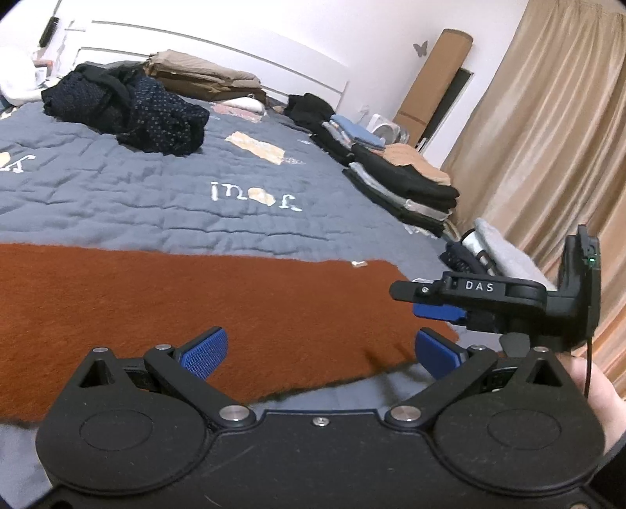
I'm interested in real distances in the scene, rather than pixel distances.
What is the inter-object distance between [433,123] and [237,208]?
189.7cm

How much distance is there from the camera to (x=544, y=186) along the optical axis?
47.01 inches

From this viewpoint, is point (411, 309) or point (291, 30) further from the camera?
point (291, 30)

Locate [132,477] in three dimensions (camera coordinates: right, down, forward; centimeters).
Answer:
(-3.5, 4.0, 3.4)

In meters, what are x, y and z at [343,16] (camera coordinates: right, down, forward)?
(0.141, -1.573, 1.421)

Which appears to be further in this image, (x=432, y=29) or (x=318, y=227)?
(x=432, y=29)

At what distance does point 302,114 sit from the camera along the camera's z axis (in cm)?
153.0

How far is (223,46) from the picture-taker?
1.25 m

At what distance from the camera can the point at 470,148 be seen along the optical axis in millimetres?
1594

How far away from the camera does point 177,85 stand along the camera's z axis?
1038 mm

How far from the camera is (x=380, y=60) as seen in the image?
173.3 centimetres

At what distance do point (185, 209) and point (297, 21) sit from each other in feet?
5.41

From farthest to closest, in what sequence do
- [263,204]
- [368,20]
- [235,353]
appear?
[368,20] > [263,204] > [235,353]

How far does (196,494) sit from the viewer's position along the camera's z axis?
0.04 m

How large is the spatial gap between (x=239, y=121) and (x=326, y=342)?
1.05 metres

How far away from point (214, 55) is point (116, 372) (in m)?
1.74

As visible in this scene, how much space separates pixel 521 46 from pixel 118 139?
2.20m

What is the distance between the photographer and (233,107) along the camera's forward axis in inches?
49.39

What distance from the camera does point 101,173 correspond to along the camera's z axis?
1.190 ft

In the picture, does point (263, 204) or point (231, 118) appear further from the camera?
point (231, 118)

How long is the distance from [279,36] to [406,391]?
1.83 meters

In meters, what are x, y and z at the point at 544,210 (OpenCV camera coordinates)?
(1.147, -0.252, 1.178)

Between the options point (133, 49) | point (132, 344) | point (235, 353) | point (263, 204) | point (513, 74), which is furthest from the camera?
point (513, 74)
